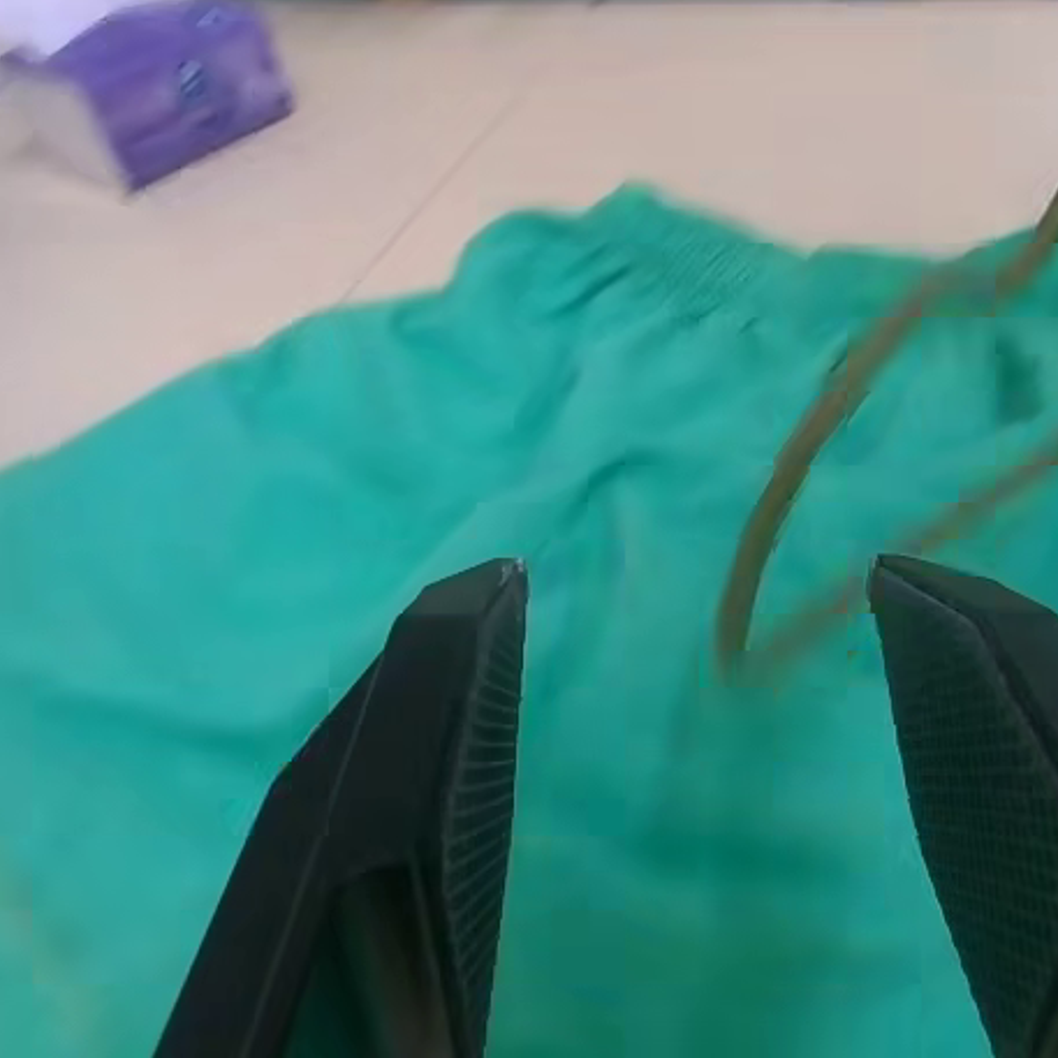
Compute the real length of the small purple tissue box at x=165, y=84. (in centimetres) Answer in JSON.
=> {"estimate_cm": 14.0}
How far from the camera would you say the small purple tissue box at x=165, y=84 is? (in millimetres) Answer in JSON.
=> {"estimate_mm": 498}
